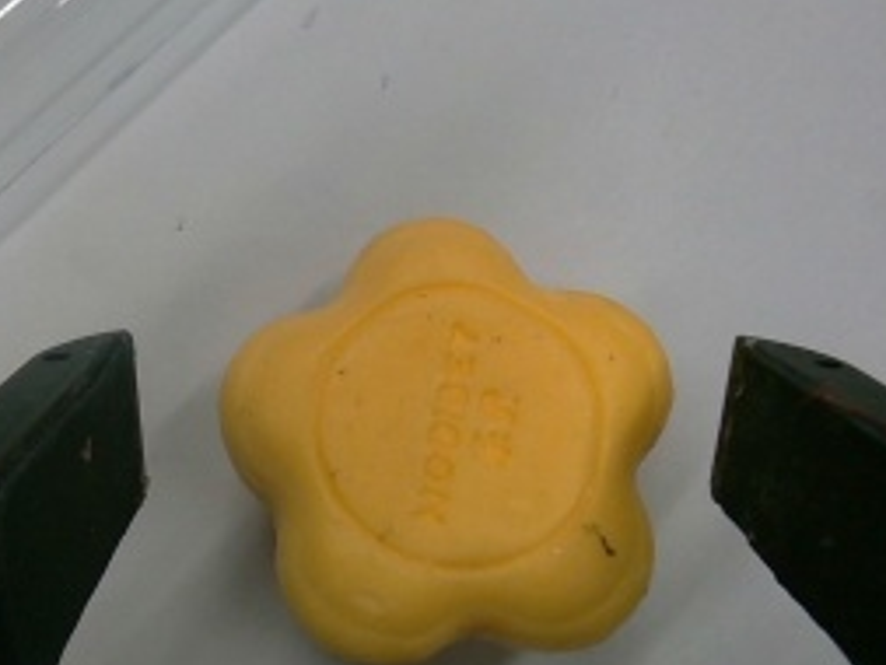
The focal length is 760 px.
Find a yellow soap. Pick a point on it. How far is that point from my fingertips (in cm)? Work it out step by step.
Where the fingertips would meet: at (423, 373), depth ≈ 11.2 cm
Yellow soap: at (446, 407), depth ≈ 10.0 cm
Ahead = object depth - fingertip depth = 10.0 - 11.2 = -1.2 cm
Right of the fingertips ≈ 0.2 cm
Down from the fingertips ≈ 0.4 cm
Straight-line distance = √(ahead² + right² + down²) = √((-1.2)² + 0.2² + 0.4²) = 1.3 cm
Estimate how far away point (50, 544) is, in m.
0.072
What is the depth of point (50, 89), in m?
0.155
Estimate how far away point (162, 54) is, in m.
0.158
